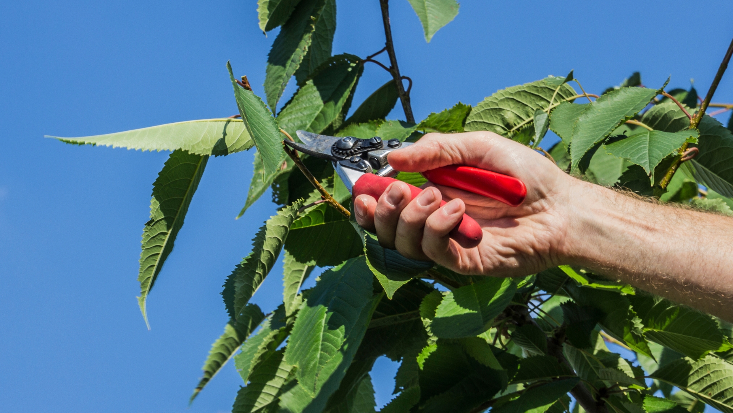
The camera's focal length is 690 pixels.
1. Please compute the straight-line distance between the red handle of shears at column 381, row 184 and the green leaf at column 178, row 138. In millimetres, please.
182 millimetres
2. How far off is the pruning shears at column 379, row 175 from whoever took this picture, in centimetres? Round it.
58 centimetres
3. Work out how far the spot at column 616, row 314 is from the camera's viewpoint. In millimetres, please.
603 millimetres
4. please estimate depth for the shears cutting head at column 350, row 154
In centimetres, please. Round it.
59 centimetres
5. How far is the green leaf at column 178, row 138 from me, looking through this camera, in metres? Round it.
0.59 metres
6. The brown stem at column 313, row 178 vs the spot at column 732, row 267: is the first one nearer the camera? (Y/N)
N
